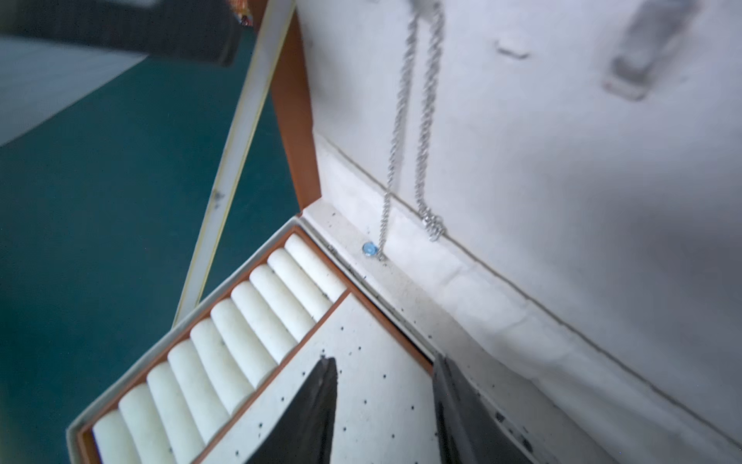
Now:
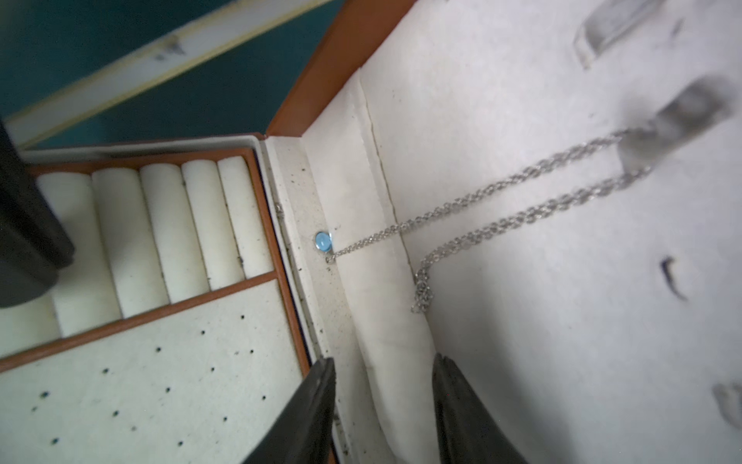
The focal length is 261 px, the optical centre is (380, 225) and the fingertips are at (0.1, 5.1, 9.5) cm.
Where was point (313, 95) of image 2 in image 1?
[307, 165]
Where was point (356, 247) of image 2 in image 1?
[384, 232]
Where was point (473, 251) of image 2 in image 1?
[430, 163]
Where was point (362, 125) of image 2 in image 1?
[333, 154]
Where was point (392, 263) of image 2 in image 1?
[405, 221]
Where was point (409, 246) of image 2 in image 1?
[404, 199]
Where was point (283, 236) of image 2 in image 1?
[342, 263]
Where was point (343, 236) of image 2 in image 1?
[374, 232]
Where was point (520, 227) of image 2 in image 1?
[432, 119]
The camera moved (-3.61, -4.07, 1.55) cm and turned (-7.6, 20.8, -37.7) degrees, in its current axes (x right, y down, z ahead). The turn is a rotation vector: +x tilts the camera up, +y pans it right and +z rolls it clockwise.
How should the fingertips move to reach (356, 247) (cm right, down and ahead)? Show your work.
Same point in image 1: (384, 232)
Lens distortion: small
Without the rotation = (384, 232) rotated by (7.6, -20.8, 37.7) degrees = (298, 168)
Disparity in y = 168 - 247 = -79 px
Pixels from centre = 168 - 225 = -57 px
Depth = (focal length · move down - pixels from centre · move ahead) / disparity = (261 · (-4.07) - (-57) · 1.55) / (-79) = (-1062.27 - (-88.35)) / (-79) = -973.92 / (-79) = 12.3 cm
Right of the camera = (x - centre x) · depth / focal length = (356 - 380) · 12.3 / 261 = -1.1 cm
Down from the camera = (y - centre y) · depth / focal length = (247 - 225) · 12.3 / 261 = 1.0 cm
Offset = (right, down, depth) - fingertips = (-1.1, 1.0, 12.3) - (0.1, 5.1, 9.5) = (-1.2, -4.1, 2.8) cm
Between the fingers? no
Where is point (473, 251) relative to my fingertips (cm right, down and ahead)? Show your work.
Same point in image 1: (430, 163)
Lens distortion: small
Without the rotation = (430, 163) rotated by (7.6, -20.8, 37.7) degrees = (380, 144)
Disparity in y = 144 - 251 = -107 px
Pixels from centre = 144 - 225 = -81 px
Depth = (focal length · move down - pixels from centre · move ahead) / disparity = (261 · (-4.07) - (-81) · 1.55) / (-107) = (-1062.27 - (-125.55)) / (-107) = -936.72 / (-107) = 8.8 cm
Right of the camera = (x - centre x) · depth / focal length = (473 - 380) · 8.8 / 261 = 3.1 cm
Down from the camera = (y - centre y) · depth / focal length = (251 - 225) · 8.8 / 261 = 0.9 cm
Offset = (right, down, depth) - fingertips = (3.1, 0.9, 8.8) - (0.1, 5.1, 9.5) = (3.0, -4.2, -0.7) cm
Between the fingers? no
